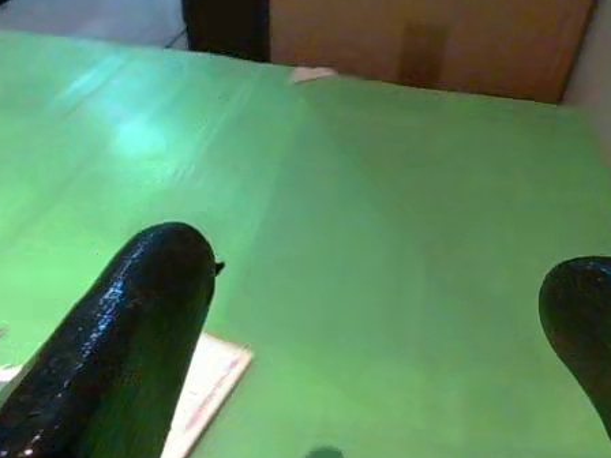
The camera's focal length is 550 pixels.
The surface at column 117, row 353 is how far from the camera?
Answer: 6.7 cm
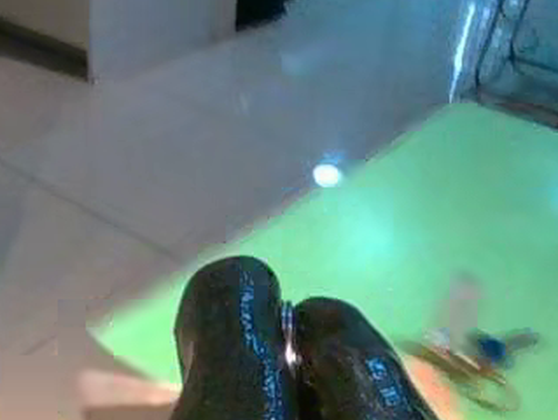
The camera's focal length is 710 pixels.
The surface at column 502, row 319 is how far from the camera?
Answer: 40.6 cm
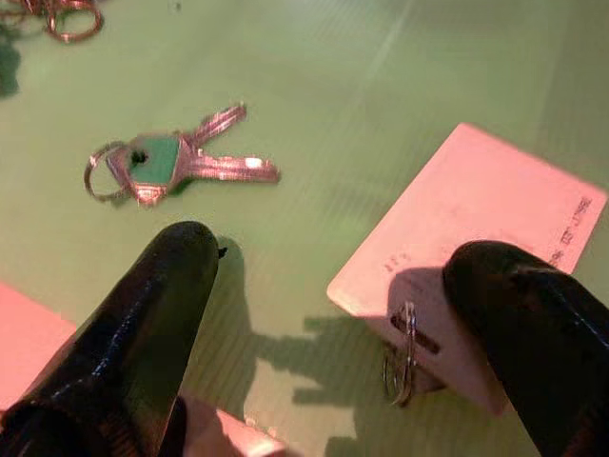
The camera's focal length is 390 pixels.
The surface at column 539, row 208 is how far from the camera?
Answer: 12.1 cm
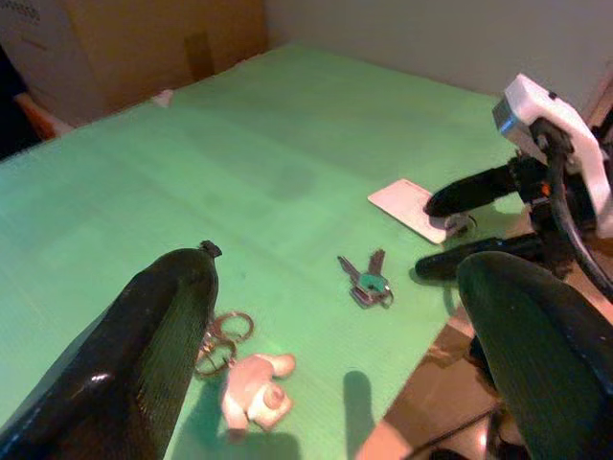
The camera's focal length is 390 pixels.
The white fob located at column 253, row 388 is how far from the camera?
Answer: 22.2 cm
